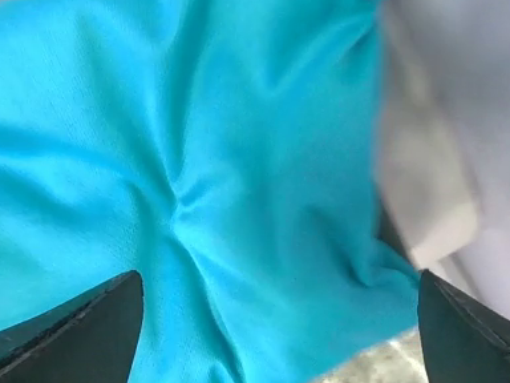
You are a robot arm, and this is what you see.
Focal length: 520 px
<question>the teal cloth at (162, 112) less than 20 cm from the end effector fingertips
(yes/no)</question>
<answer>Yes</answer>
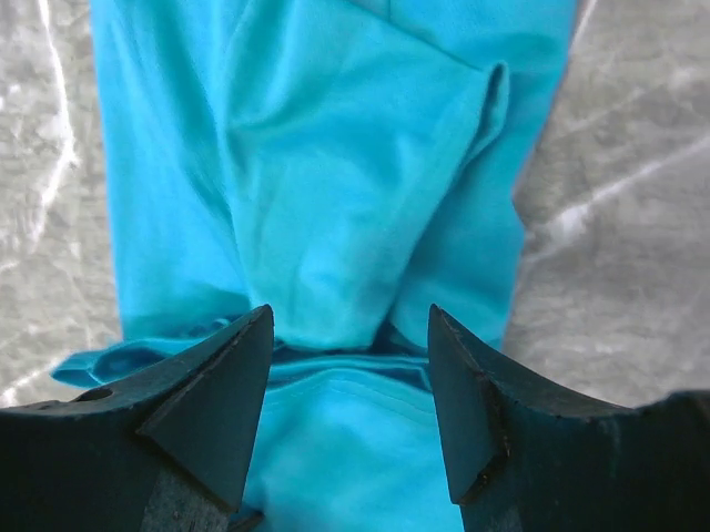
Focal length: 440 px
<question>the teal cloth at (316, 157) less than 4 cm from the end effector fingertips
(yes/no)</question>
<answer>No</answer>
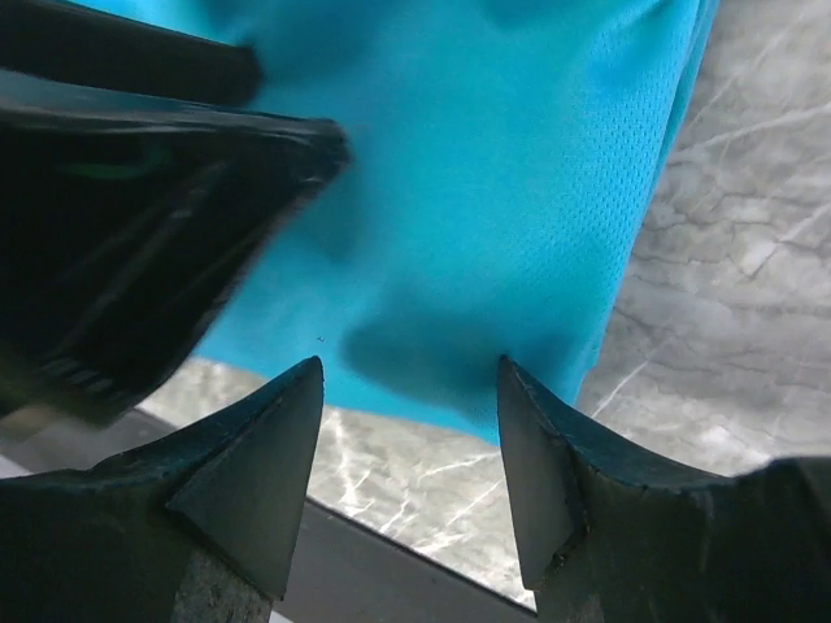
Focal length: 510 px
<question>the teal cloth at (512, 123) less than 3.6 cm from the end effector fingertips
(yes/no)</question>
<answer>No</answer>
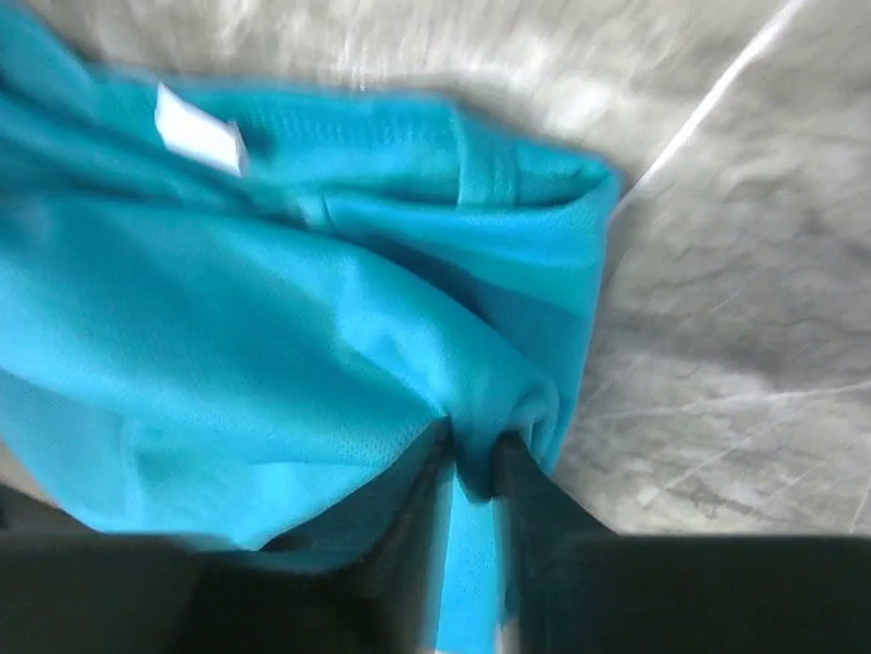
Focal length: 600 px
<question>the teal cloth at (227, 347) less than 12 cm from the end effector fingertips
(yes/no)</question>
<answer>Yes</answer>
